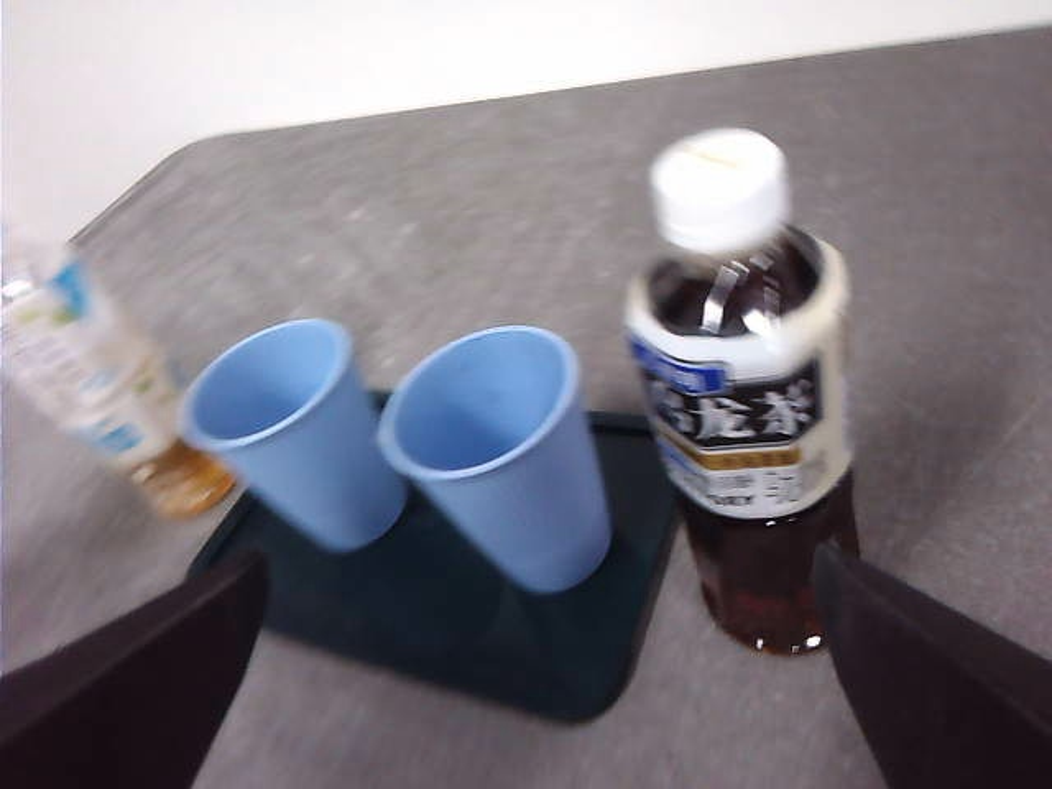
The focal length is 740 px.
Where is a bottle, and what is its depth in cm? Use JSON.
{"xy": [735, 316], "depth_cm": 19.1}
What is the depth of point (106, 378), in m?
0.384
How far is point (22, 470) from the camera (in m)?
0.563
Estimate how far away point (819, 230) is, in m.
0.470
